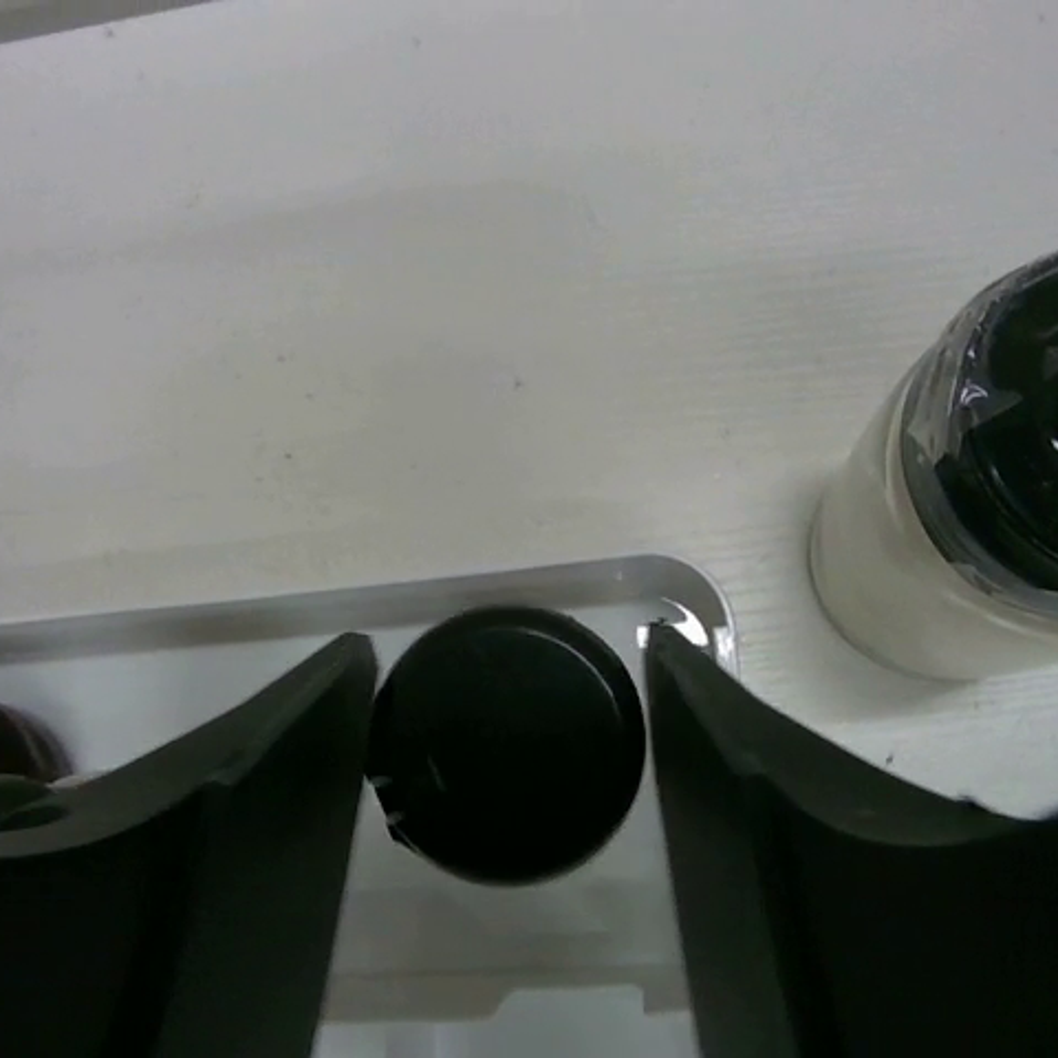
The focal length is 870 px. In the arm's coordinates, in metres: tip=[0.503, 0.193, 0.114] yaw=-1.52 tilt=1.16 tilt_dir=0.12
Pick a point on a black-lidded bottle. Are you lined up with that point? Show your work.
Black-lidded bottle: pixel (1030, 512)
Spot straight below the gripper: (508, 649)
Error right in the image ≈ 0.080 m
Error up in the image ≈ 0.013 m
Image right, in the arm's axes = (cos(yaw), sin(yaw)) = (cos(-1.52), sin(-1.52)) = (0.051, -0.999)
Image up, in the arm's axes = (-sin(yaw), cos(yaw)) = (0.999, 0.051)
Move = error right × image right + error up × image up = 0.080 × (0.051, -0.999) + 0.013 × (0.999, 0.051) = (0.017, -0.079) m
Target = tip + move = (0.503, 0.193) + (0.017, -0.079) = (0.520, 0.114) m
Length of the move = √(0.017² + (-0.079)²) = 0.081 m
Lined up (within 0.02 m)? 0.081 ≥ 0.02, so no
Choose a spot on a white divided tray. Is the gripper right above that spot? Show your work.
White divided tray: pixel (437, 946)
Spot straight below the gripper: (508, 649)
Error right in the image ≈ -0.035 m
Error up in the image ≈ -0.062 m
Image right, in the arm's axes = (cos(yaw), sin(yaw)) = (cos(-1.52), sin(-1.52)) = (0.051, -0.999)
Image up, in the arm's axes = (-sin(yaw), cos(yaw)) = (0.999, 0.051)
Move = error right × image right + error up × image up = -0.035 × (0.051, -0.999) + (-0.062) × (0.999, 0.051) = (-0.064, 0.032) m
Target = tip + move = (0.503, 0.193) + (-0.064, 0.032) = (0.439, 0.225) m
Length of the move = √((-0.064)² + 0.032²) = 0.072 m
Lined up (within 0.02 m)? 0.072 ≥ 0.02, so no
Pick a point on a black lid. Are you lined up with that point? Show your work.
Black lid: pixel (505, 754)
Spot straight below the gripper: (508, 649)
Error right in the image ≈ 0.004 m
Error up in the image ≈ -0.018 m
Image right, in the arm's axes = (cos(yaw), sin(yaw)) = (cos(-1.52), sin(-1.52)) = (0.051, -0.999)
Image up, in the arm's axes = (-sin(yaw), cos(yaw)) = (0.999, 0.051)
Move = error right × image right + error up × image up = 0.004 × (0.051, -0.999) + (-0.018) × (0.999, 0.051) = (-0.018, -0.005) m
Target = tip + move = (0.503, 0.193) + (-0.018, -0.005) = (0.485, 0.188) m
Length of the move = √((-0.018)² + (-0.005)²) = 0.019 m
Lined up (within 0.02 m)? 0.019 < 0.02, so yes
